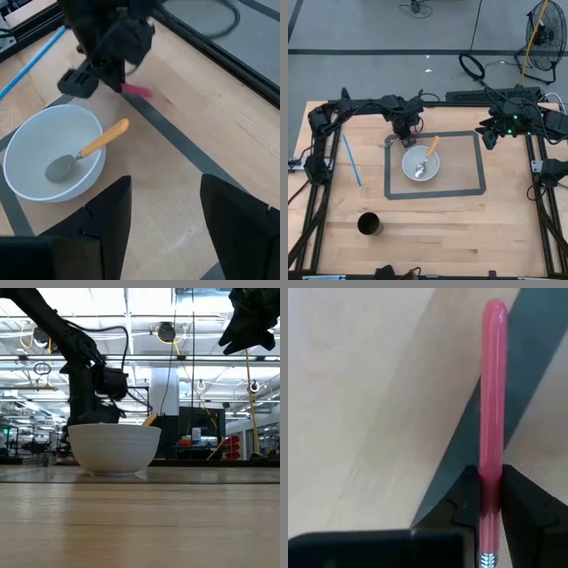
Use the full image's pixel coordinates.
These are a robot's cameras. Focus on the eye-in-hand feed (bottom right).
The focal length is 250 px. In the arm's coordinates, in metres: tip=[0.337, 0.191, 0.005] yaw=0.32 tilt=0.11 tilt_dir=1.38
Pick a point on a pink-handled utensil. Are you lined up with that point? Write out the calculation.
Pink-handled utensil: at (493, 389)
Where the gripper would land: (483, 466)
Gap right in the picture ~ 0.000 m
Gap up in the picture ~ 0.038 m
Picture right, in the arm's axes = (cos(yaw), sin(yaw)) = (cos(0.32), sin(0.32)) = (0.949, 0.315)
Picture up, in the arm's axes = (-sin(yaw), cos(yaw)) = (-0.315, 0.949)
Move = gap right * picture right + gap up * picture up = 0.000 * (0.949, 0.315) + 0.038 * (-0.315, 0.949) = (-0.012, 0.036) m
Target = tip + move = (0.337, 0.191) + (-0.012, 0.036) = (0.325, 0.227) m
Length of the move = sqrt((-0.012)**2 + 0.036**2) = 0.038 m
Lined up (within 0.02 m)? 0.038 >= 0.02, so no
